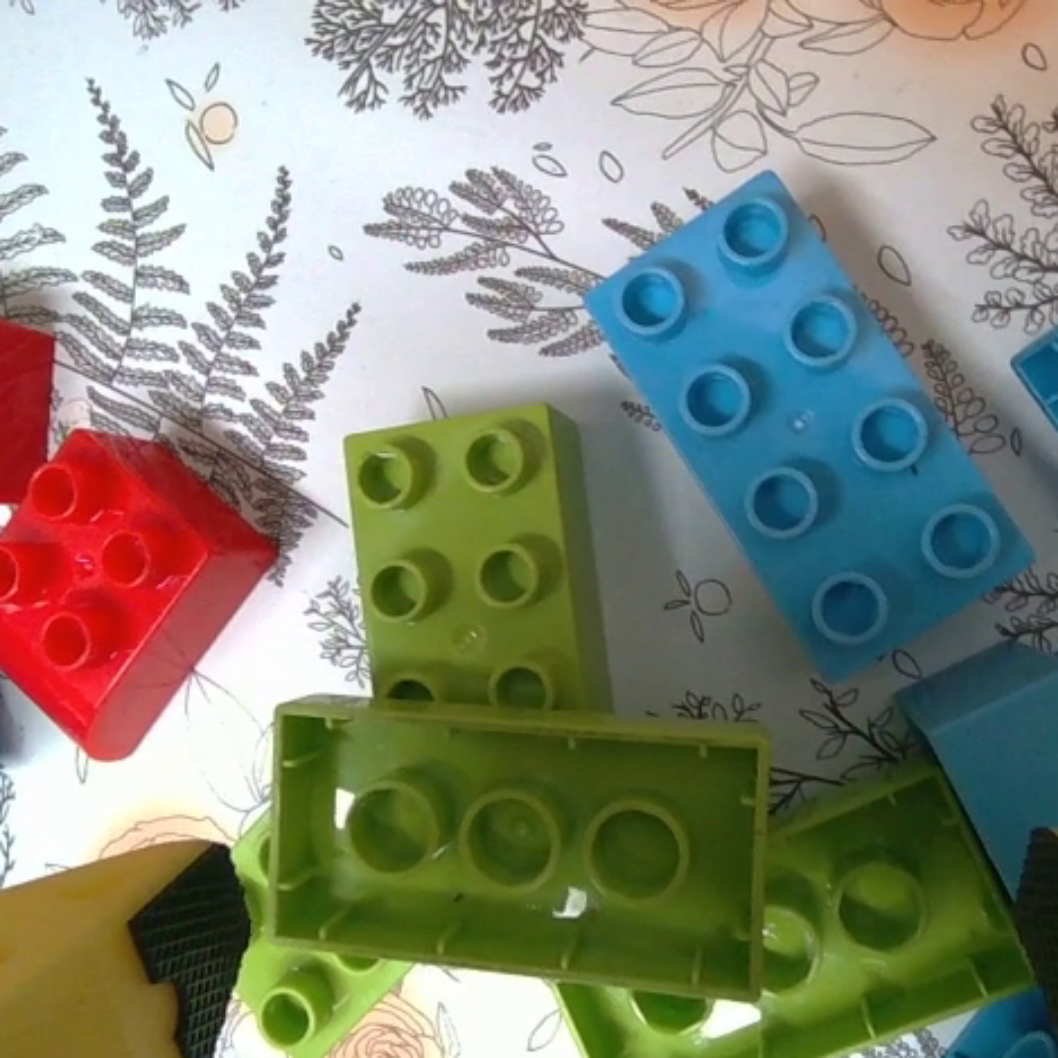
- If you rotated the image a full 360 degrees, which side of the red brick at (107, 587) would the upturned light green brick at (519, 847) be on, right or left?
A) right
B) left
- A
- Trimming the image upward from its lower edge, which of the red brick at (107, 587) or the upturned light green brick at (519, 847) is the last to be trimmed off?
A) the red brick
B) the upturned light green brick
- A
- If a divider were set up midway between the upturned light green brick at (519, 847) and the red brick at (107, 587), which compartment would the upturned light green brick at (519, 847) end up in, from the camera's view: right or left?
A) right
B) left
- A
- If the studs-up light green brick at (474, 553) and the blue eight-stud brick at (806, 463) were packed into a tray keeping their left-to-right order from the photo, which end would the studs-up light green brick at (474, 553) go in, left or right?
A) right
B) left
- B
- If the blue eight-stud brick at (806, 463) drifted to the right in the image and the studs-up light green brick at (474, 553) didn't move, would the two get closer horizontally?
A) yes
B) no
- B
